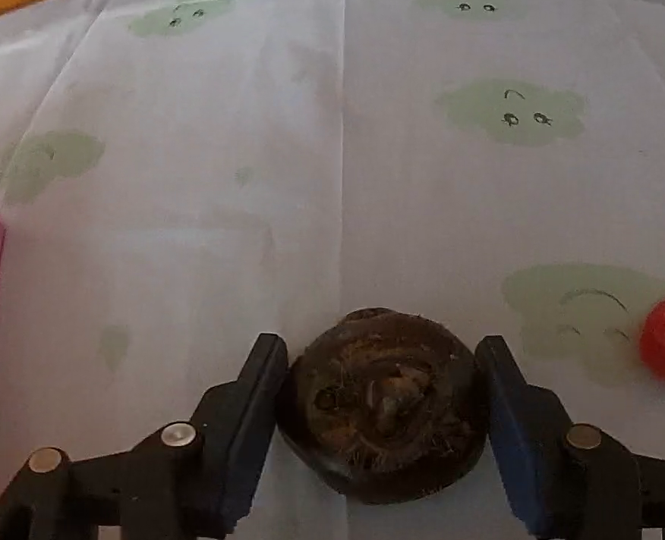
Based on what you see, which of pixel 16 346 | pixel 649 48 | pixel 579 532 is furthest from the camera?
pixel 649 48

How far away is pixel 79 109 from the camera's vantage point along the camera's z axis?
195 millimetres

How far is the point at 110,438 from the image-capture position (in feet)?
0.392

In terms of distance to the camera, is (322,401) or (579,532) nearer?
(579,532)

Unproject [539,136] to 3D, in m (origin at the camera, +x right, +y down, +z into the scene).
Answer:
(0.083, -0.053, 0.170)

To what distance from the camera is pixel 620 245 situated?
0.143 meters

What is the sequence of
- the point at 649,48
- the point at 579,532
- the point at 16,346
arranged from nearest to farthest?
the point at 579,532, the point at 16,346, the point at 649,48

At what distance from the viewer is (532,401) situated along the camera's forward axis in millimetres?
82

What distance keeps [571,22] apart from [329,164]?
17.7cm

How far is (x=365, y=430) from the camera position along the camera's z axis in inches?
3.46

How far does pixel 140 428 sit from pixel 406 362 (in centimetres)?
8.0

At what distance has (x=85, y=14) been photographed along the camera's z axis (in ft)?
0.825

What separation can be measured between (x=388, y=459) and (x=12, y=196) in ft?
0.612

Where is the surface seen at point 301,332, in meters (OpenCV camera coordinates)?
(-0.009, 0.018, 0.135)

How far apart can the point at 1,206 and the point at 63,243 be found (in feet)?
0.164

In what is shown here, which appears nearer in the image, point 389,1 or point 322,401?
point 322,401

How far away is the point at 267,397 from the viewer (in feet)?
0.314

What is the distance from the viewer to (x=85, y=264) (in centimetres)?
15.0

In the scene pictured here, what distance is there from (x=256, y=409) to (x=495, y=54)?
195 millimetres

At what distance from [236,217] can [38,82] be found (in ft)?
0.570

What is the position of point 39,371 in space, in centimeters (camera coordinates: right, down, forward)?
(-9.7, 3.6, 13.0)

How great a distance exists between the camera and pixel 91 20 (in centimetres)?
24.4

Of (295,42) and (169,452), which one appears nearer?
(169,452)
